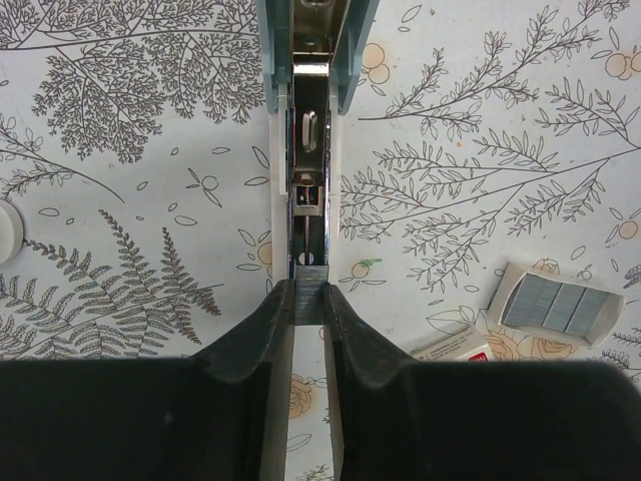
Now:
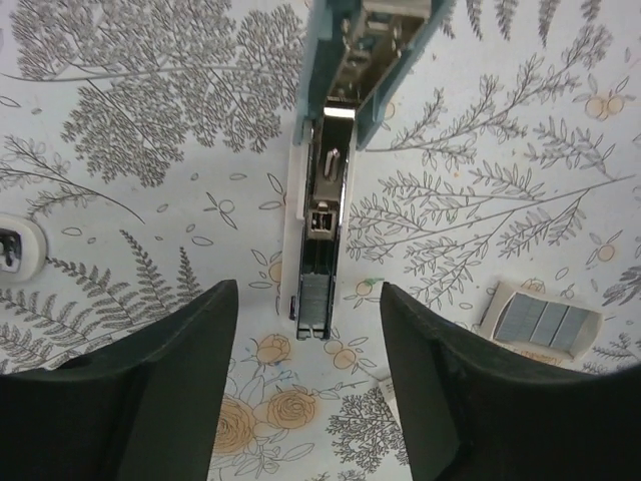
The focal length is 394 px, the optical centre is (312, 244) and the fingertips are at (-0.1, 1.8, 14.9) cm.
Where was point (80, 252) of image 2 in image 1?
[59, 233]
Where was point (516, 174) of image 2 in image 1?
[526, 143]
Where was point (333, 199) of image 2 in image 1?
[316, 170]
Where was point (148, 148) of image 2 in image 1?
[124, 121]
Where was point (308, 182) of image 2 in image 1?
[288, 152]
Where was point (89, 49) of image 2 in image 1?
[55, 13]
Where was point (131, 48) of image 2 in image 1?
[100, 11]
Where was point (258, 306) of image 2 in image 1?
[248, 289]
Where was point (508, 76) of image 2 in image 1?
[516, 32]
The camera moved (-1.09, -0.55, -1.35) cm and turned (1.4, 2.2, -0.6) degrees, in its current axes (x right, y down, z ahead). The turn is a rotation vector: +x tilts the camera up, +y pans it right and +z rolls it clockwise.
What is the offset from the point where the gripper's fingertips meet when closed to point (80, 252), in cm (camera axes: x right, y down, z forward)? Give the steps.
In image 1: (59, 233)
Lens distortion: small
With the camera's turn undone = (59, 233) rotated by (-1.4, -2.2, 0.6) degrees = (37, 240)
Parallax in x = 37 - 80 = -43 px
Pixels from centre = 37 - 312 = -275 px
Depth = (focal length * move right - pixels from centre * move ahead) / parallax = (394 * (-1.09) - (-275) * (-1.35)) / (-43) = (-429.46 - 371.25) / (-43) = -800.71 / (-43) = 18.6 cm
Right of the camera = (x - centre x) * depth / focal length = (80 - 312) * 18.6 / 394 = -11.0 cm
Down from the camera = (y - centre y) * depth / focal length = (252 - 244) * 18.6 / 394 = 0.4 cm
Offset = (right, down, depth) - fingertips = (-11.0, 0.4, 18.6) - (-0.1, 1.8, 14.9) = (-10.9, -1.4, 3.7) cm
If I closed now, would that point be between the fingertips? no
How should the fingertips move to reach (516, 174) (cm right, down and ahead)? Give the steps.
In image 1: (526, 143)
Lens distortion: small
With the camera's turn undone = (526, 143) rotated by (-1.4, -2.2, 0.6) degrees = (507, 157)
Parallax in y = 157 - 174 = -17 px
Pixels from centre = 157 - 244 = -87 px
Depth = (focal length * move down - pixels from centre * move ahead) / parallax = (394 * (-0.55) - (-87) * (-1.35)) / (-17) = (-216.7 - 117.45) / (-17) = -334.15 / (-17) = 19.7 cm
Right of the camera = (x - centre x) * depth / focal length = (516 - 312) * 19.7 / 394 = 10.2 cm
Down from the camera = (y - centre y) * depth / focal length = (174 - 244) * 19.7 / 394 = -3.5 cm
Offset = (right, down, depth) - fingertips = (10.2, -3.5, 19.7) - (-0.1, 1.8, 14.9) = (10.3, -5.3, 4.8) cm
If I closed now, would that point be between the fingertips? no
